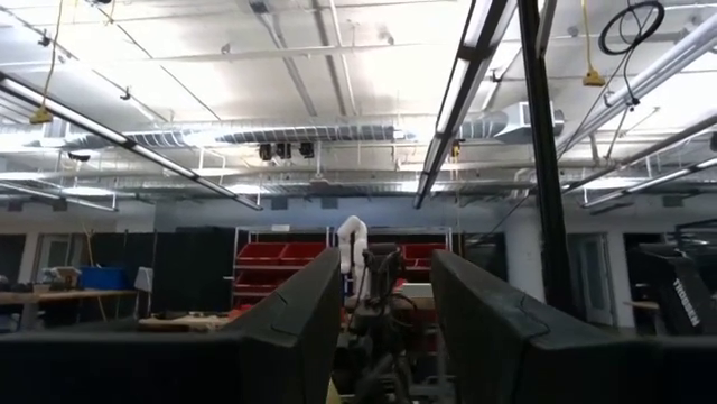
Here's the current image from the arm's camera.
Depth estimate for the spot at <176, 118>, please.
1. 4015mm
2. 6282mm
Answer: 1.
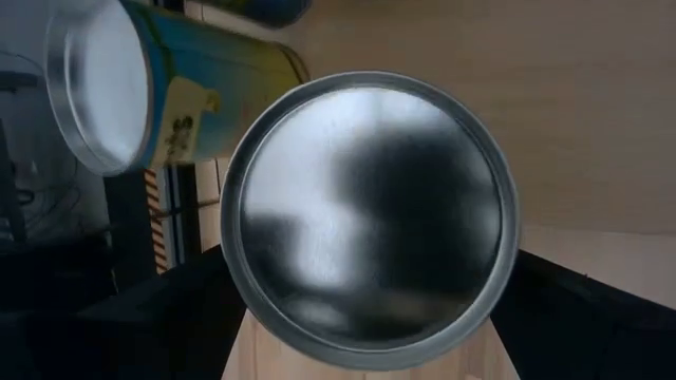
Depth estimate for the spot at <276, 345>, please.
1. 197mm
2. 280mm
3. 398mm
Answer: 2.
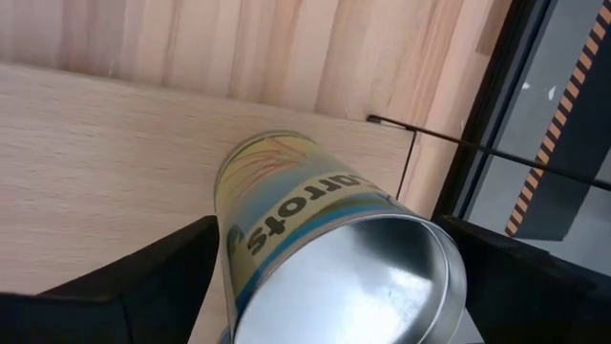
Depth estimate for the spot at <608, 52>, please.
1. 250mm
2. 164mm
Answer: 1.
